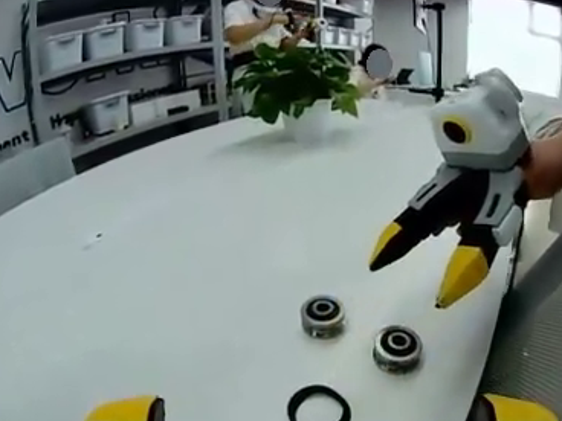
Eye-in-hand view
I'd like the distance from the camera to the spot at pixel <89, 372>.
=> About 25.7 cm.
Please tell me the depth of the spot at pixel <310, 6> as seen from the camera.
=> About 326.7 cm.
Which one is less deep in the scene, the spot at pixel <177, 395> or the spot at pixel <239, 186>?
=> The spot at pixel <177, 395>.
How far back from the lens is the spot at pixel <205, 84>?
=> About 284.8 cm.
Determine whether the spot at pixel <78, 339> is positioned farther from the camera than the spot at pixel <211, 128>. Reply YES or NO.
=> NO.
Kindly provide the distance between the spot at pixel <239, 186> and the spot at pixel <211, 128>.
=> About 73.9 cm.
